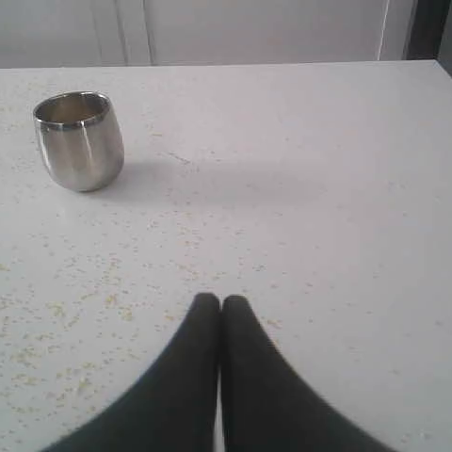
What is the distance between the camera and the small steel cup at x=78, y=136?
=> 40 centimetres
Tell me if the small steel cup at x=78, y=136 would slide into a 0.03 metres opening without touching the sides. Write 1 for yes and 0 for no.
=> 0
